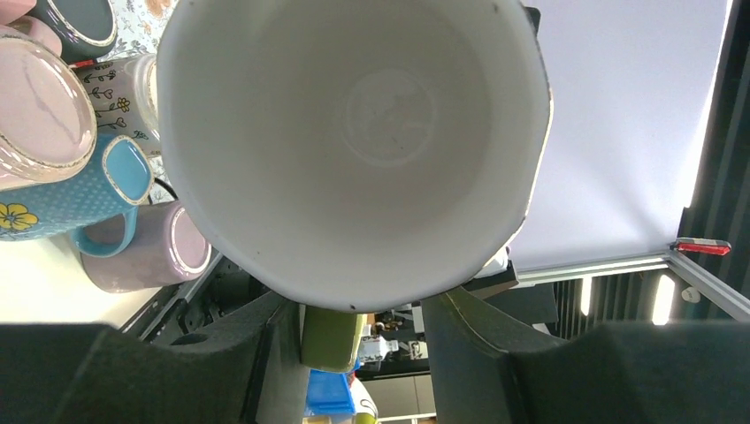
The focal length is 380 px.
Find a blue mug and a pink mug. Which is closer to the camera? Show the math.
Blue mug: pixel (45, 209), depth ≈ 26.8 cm
Pink mug: pixel (48, 119), depth ≈ 21.5 cm
Comparison: 21.5 < 26.8
Answer: pink mug
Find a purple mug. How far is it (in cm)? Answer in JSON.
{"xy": [164, 256], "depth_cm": 35.5}
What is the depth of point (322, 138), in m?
0.11
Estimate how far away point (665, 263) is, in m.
0.92
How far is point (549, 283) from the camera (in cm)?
104.9
